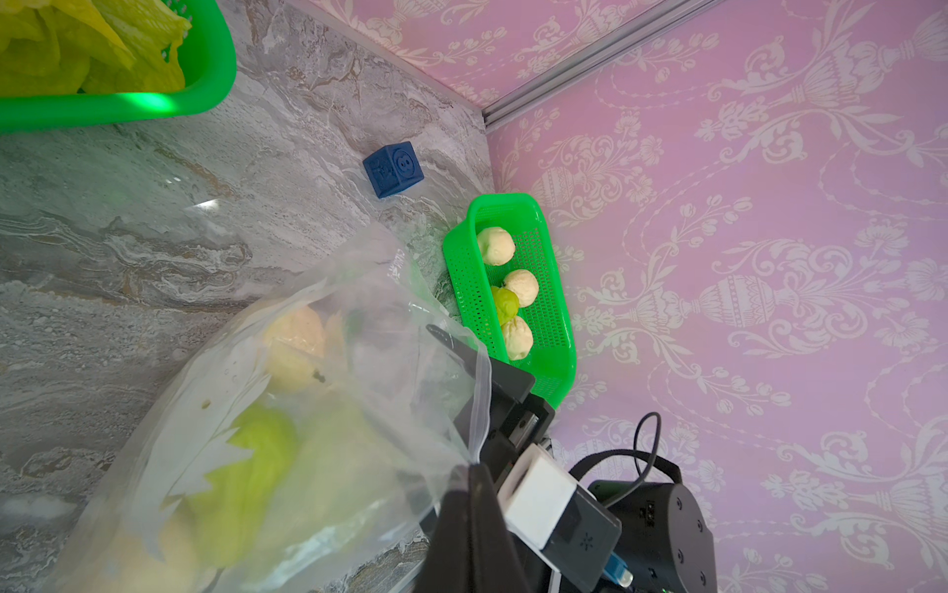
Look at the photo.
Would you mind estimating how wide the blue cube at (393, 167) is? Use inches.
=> Roughly 2.9 inches.
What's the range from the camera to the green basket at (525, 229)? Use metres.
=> Roughly 0.705 metres.
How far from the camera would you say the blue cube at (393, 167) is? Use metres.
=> Roughly 0.453 metres.
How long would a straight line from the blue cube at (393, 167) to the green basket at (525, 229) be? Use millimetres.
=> Roughly 337 millimetres.
